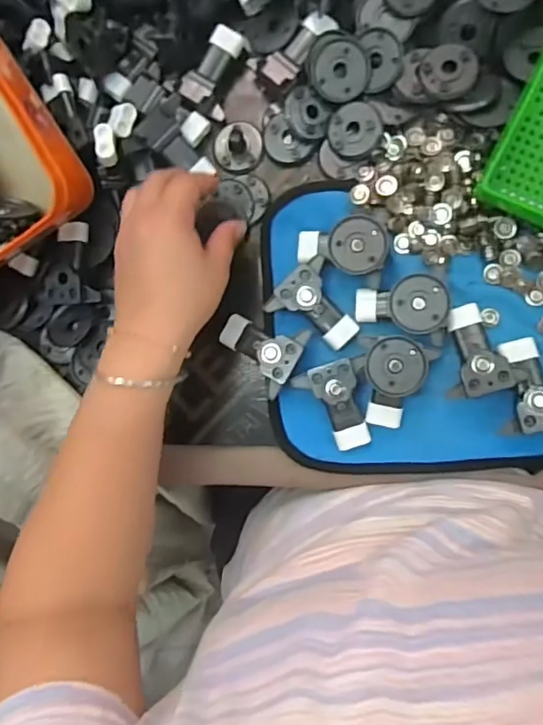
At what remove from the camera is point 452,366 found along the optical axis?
15.57 inches

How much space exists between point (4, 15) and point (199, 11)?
0.493 feet

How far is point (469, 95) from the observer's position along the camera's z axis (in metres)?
0.384

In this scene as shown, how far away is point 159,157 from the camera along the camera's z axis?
0.431 m

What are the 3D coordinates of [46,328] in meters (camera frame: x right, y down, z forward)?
(-0.186, -0.028, 0.447)

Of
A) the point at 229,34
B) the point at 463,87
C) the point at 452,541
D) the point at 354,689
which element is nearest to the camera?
the point at 354,689

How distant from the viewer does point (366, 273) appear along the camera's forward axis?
39.5cm

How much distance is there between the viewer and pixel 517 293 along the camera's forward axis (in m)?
0.393

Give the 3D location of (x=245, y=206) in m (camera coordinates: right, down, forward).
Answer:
(-0.021, -0.124, 0.426)

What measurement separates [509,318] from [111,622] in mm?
339

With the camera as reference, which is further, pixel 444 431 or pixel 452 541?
pixel 444 431

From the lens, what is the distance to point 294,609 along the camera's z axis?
0.978ft

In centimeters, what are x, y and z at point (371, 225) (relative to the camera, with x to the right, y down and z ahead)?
(7.2, -9.9, 39.0)

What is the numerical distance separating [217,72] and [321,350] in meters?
0.235

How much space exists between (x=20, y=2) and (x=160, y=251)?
10.24 inches

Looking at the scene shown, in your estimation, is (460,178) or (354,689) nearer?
(354,689)

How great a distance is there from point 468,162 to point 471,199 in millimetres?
30

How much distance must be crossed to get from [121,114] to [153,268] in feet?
0.497

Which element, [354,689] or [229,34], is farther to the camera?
[229,34]

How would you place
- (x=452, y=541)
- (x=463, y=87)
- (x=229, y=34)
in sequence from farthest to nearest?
(x=229, y=34), (x=463, y=87), (x=452, y=541)

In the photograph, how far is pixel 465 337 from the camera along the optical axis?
38.8cm

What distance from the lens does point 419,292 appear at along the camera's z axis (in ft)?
1.263

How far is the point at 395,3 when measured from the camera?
38.6 cm
